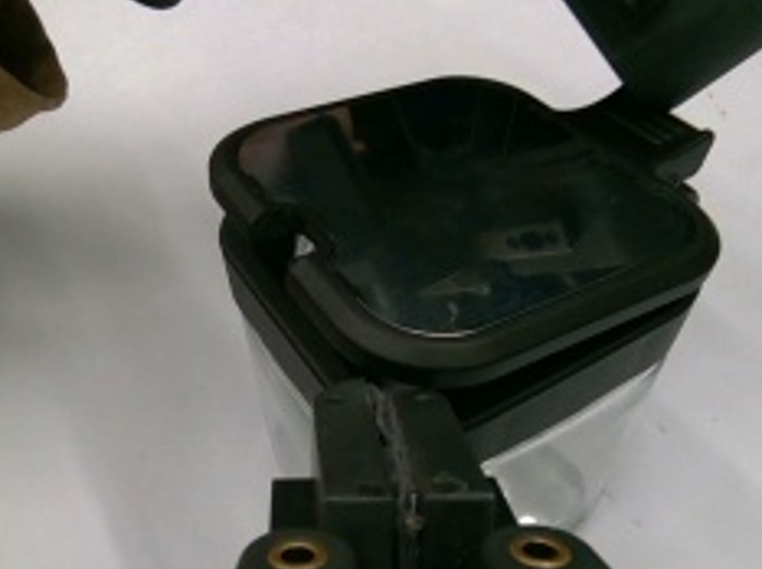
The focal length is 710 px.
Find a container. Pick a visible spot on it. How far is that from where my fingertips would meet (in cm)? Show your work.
Where the fingertips would meet: at (369, 430), depth: about 11.2 cm
Container: at (469, 237), depth: about 12.3 cm
Forward = object depth - fingertip depth = 12.3 - 11.2 = 1.1 cm
Right of the fingertips: about 1.8 cm
Down from the fingertips: about -3.3 cm
Total distance = sqrt(forward^2 + right^2 + down^2) = sqrt(1.1^2 + 1.8^2 + (-3.3)^2) = 3.9 cm
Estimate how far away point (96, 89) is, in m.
0.333
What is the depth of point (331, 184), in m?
0.132
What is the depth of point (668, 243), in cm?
11.9
